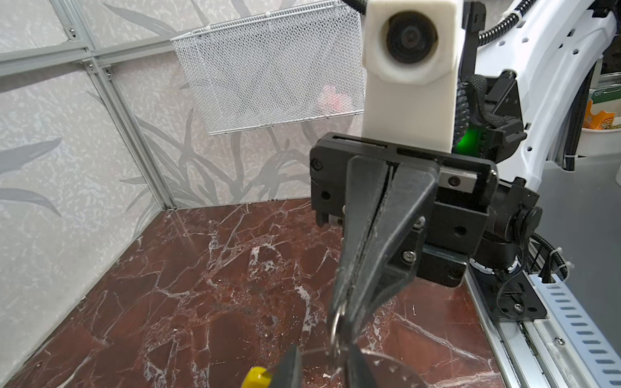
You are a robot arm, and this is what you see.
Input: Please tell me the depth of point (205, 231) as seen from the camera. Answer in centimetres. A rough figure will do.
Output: Approximately 68 cm.
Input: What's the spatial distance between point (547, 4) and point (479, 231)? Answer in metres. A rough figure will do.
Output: Just about 0.26 m.
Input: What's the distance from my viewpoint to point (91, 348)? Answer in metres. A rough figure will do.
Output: Approximately 0.47 m.
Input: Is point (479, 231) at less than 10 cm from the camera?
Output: No
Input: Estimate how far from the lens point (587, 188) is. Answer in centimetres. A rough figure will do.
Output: That's 54 cm.
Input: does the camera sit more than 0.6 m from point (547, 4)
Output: No
